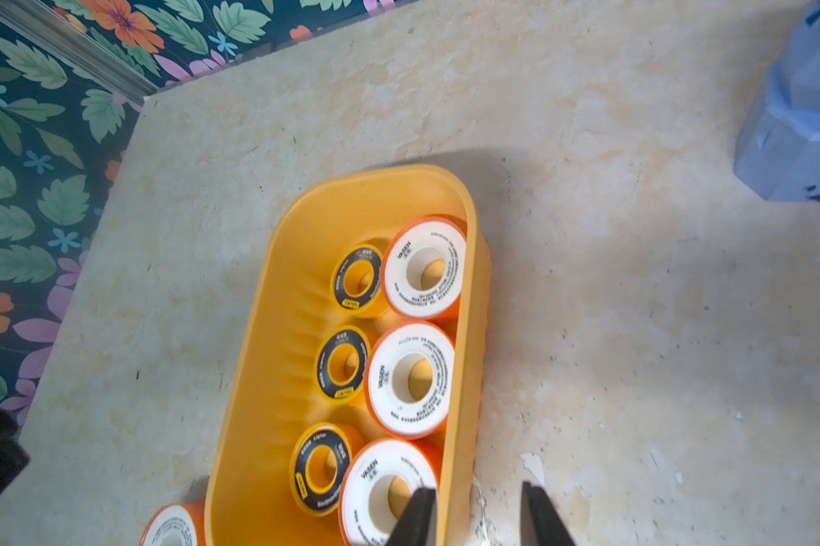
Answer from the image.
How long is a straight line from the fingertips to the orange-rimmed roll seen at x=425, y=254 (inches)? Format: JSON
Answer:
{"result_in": 7.0}
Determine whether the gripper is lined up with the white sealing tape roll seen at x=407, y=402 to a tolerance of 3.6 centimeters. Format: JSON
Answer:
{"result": false}
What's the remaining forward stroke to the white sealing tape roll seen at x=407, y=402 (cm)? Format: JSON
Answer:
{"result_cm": 11.6}
